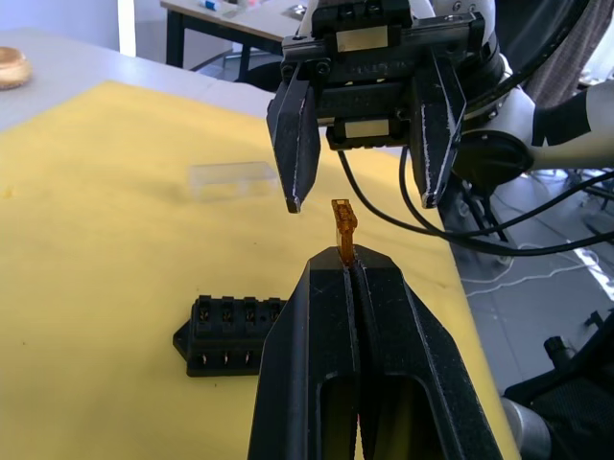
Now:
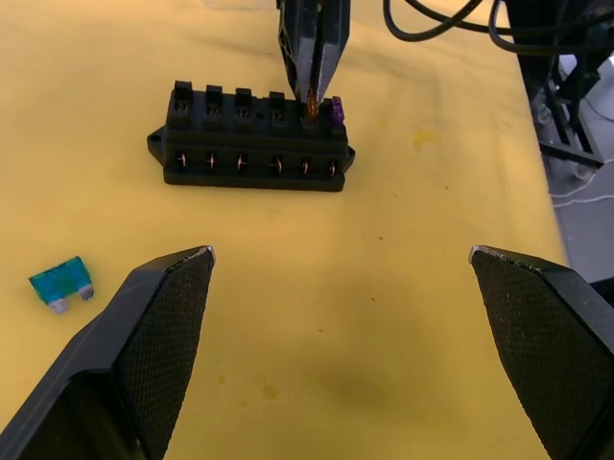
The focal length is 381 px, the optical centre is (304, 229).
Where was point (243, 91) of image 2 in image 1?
[249, 299]
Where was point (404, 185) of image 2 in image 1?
hidden
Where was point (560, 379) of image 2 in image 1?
on the gripper
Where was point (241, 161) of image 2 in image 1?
[248, 357]
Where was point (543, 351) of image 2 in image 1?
on the gripper
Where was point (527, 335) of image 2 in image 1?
on the gripper
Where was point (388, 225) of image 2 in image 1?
hidden
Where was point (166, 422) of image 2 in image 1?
on the gripper
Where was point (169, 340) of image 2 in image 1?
on the gripper
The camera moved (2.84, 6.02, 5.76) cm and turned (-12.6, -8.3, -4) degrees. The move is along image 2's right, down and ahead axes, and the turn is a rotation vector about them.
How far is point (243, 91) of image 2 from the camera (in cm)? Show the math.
In image 1: (249, 299)
Lens distortion: small
Without the rotation = (249, 299) rotated by (12.6, 8.3, 4) degrees = (303, 212)
Parallax in y = 212 - 91 = 121 px
Pixels from centre = 212 - 229 = -17 px
Depth = (focal length * move down - pixels from centre * move ahead) / parallax = (381 * 6.02 - (-17) * 5.76) / 121 = (2293.62 - (-97.92)) / 121 = 2391.54 / 121 = 19.8 cm
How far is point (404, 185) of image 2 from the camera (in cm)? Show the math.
In image 1: hidden, so can't triangulate
Depth by eye ≈ 22.1 cm
